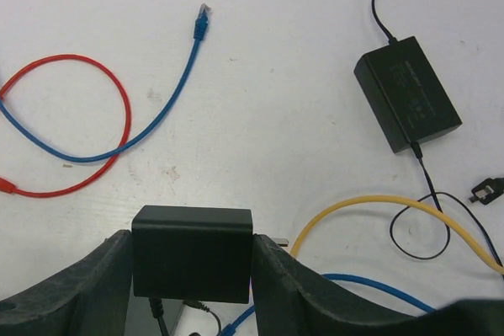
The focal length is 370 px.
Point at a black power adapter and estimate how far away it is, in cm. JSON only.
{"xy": [407, 98], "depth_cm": 36.4}
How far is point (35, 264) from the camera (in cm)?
40.7
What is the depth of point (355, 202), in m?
0.361
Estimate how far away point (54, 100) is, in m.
0.444
